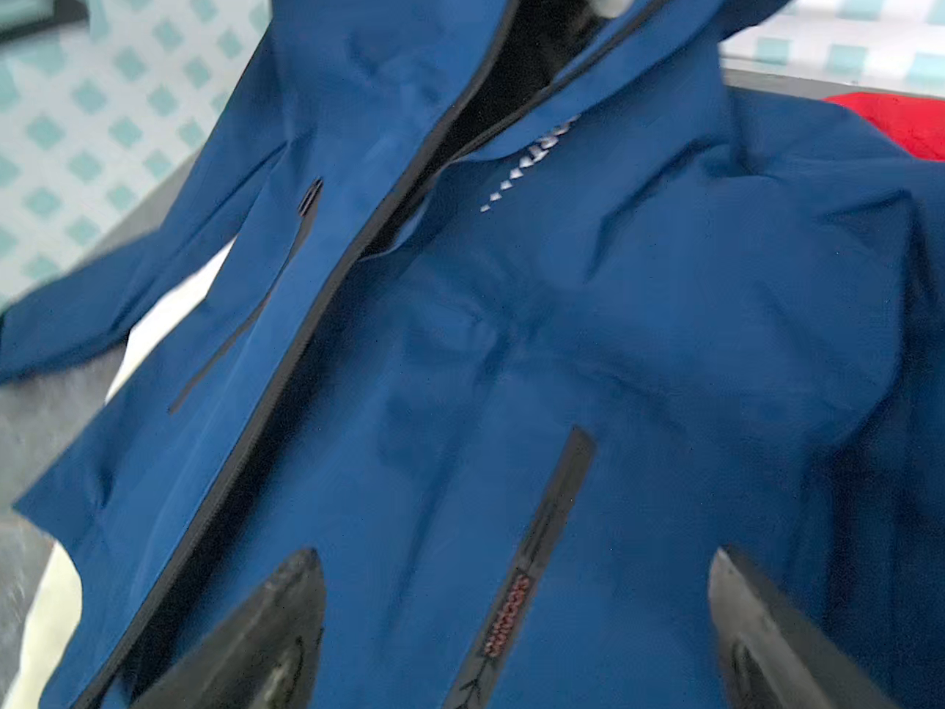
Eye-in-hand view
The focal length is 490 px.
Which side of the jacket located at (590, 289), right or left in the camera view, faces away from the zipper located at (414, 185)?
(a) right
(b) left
(a) right
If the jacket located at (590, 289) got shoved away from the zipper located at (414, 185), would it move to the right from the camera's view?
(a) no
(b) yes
(b) yes
